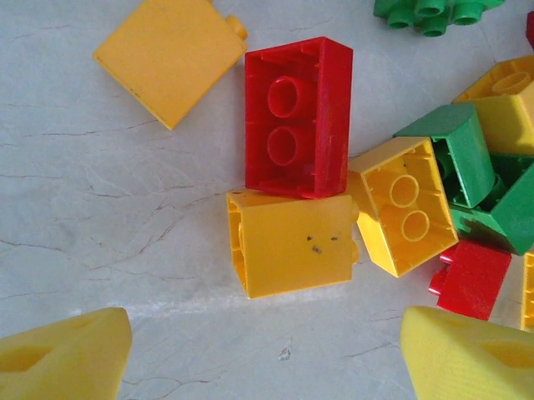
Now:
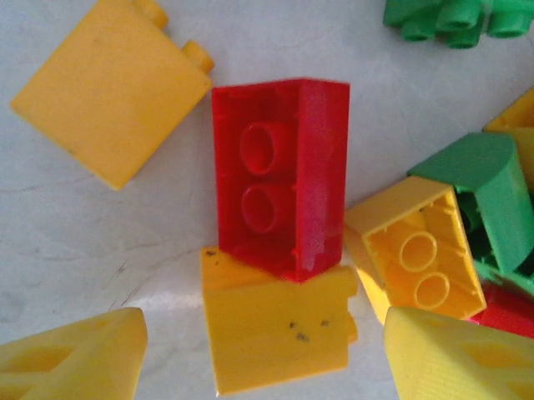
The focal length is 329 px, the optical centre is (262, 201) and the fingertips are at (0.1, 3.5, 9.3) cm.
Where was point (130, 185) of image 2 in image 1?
[172, 134]
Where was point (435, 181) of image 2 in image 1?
[416, 136]
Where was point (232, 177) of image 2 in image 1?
[258, 125]
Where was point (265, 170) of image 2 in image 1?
[289, 113]
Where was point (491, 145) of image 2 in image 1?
[457, 110]
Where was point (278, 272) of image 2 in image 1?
[298, 194]
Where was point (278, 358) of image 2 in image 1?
[297, 267]
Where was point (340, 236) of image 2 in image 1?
[345, 170]
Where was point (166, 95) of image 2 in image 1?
[212, 54]
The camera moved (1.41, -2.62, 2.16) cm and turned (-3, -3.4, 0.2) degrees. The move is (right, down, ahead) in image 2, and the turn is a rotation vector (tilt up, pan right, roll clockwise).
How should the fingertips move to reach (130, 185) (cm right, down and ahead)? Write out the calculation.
Same point in image 1: (172, 134)
Lens distortion: small
With the camera's turn undone = (172, 134) rotated by (3, 3.4, -0.2) degrees = (191, 117)
Disparity in y = 117 − 185 = -68 px
Pixels from centre = 117 − 201 = -84 px
Depth = (focal length × move down − pixels from centre × move ahead) ÷ disparity = (329 × (-2.62) − (-84) × 2.16) ÷ (-68) = (-861.98 − (-181.44)) ÷ (-68) = -680.54 ÷ (-68) = 10.0 cm
Right of the camera = (x − centre x) × depth ÷ focal length = (130 − 262) × 10.0 ÷ 329 = -4.0 cm
Down from the camera = (y − centre y) × depth ÷ focal length = (185 − 201) × 10.0 ÷ 329 = -0.5 cm
Offset = (right, down, depth) − fingertips = (-4.0, -0.5, 10.0) − (0.1, 3.5, 9.3) = (-4.1, -4.0, 0.7) cm
Would the fingertips close on that exact spot? no
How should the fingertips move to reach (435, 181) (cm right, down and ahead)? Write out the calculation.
Same point in image 1: (416, 136)
Lens distortion: small
With the camera's turn undone = (416, 136) rotated by (3, 3.4, -0.2) degrees = (442, 115)
Disparity in y = 115 − 181 = -66 px
Pixels from centre = 115 − 201 = -86 px
Depth = (focal length × move down − pixels from centre × move ahead) ÷ disparity = (329 × (-2.62) − (-86) × 2.16) ÷ (-66) = (-861.98 − (-185.76)) ÷ (-66) = -676.22 ÷ (-66) = 10.2 cm
Right of the camera = (x − centre x) × depth ÷ focal length = (435 − 262) × 10.2 ÷ 329 = 5.4 cm
Down from the camera = (y − centre y) × depth ÷ focal length = (181 − 201) × 10.2 ÷ 329 = -0.6 cm
Offset = (right, down, depth) − fingertips = (5.4, -0.6, 10.2) − (0.1, 3.5, 9.3) = (5.3, -4.1, 0.9) cm
Would the fingertips close on that exact spot? no
